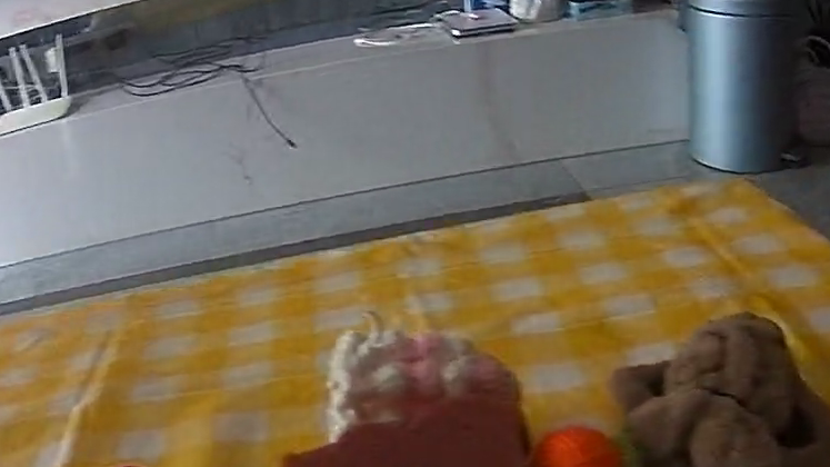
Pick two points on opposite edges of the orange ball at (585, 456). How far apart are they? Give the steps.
Actual size ≈ 4.0 cm
Edge pixels: (532, 461), (623, 454)
Size in pixels = √((623 - 532)² + (461 - 454)²) = 91 px
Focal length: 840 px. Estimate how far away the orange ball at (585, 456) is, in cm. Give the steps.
Distance from the camera = focal length × actual size / size in pixels = 840 × 4.0 / 91 = 36.9 cm
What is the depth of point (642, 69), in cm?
178.1
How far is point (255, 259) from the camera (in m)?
1.574
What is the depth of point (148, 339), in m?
0.566
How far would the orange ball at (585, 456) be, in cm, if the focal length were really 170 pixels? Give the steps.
Distance from the camera = focal length × actual size / size in pixels = 170 × 4.0 / 91 = 7.5 cm
